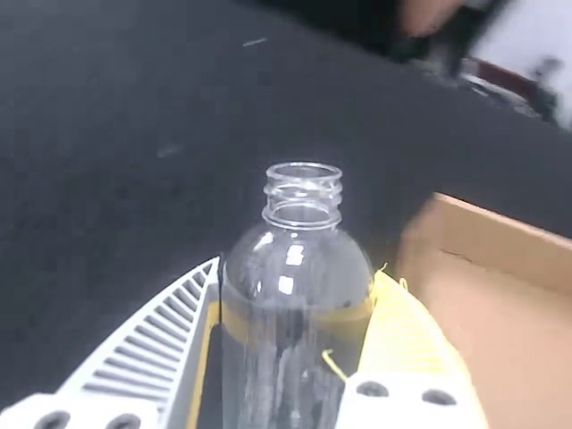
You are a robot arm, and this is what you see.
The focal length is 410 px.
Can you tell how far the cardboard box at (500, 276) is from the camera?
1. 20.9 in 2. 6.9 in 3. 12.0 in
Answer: 3
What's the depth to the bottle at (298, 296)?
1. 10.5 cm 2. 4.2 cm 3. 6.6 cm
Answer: 1
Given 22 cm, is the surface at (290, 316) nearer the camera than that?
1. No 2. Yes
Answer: 2
